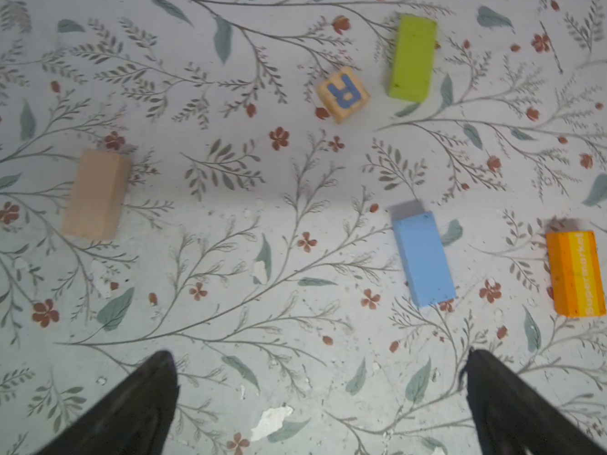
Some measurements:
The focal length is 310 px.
**Question:** If the image were rotated by four quarter turns, would the lime-green wood block at pixel (415,42) sit on the right or left?
A) left B) right
**Answer:** B

**Question:** If I crop a thin strip at a time from the left side, which of the tan block at pixel (92,211) or the lime-green wood block at pixel (415,42) stays in the picture longer?
A) the lime-green wood block B) the tan block
**Answer:** A

**Question:** Trimming one side off the image so that the tan block at pixel (92,211) is cut out, which side goes, the left or right?
A) right B) left
**Answer:** B

**Question:** If someone viewed this photo upside down, would the tan block at pixel (92,211) look lower than the lime-green wood block at pixel (415,42) to them?
A) yes B) no
**Answer:** B

